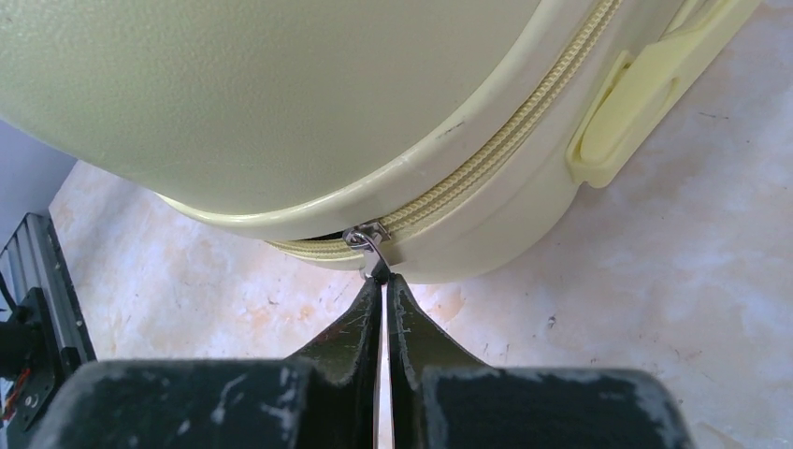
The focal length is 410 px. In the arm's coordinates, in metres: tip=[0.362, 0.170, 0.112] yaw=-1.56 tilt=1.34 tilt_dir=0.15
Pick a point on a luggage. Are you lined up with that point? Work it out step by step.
Luggage: at (309, 117)
Going straight down, the gripper lands at: (386, 282)
Gap right in the image ~ 0.021 m (measured in the arm's xy plane; from this camera angle, the point appears left of the landing spot)
Gap up in the image ~ 0.016 m
Image right, in the arm's axes = (cos(yaw), sin(yaw)) = (cos(-1.56), sin(-1.56)) = (0.011, -1.000)
Image up, in the arm's axes = (-sin(yaw), cos(yaw)) = (1.000, 0.011)
Move = gap right * image right + gap up * image up = 0.021 * (0.011, -1.000) + 0.016 * (1.000, 0.011) = (0.016, -0.021) m
Goal = tip + move = (0.362, 0.170) + (0.016, -0.021) = (0.378, 0.149) m
Length of the move = sqrt(0.016**2 + (-0.021)**2) = 0.026 m
Lined up (within 0.02 m)? 0.026 >= 0.02, so no
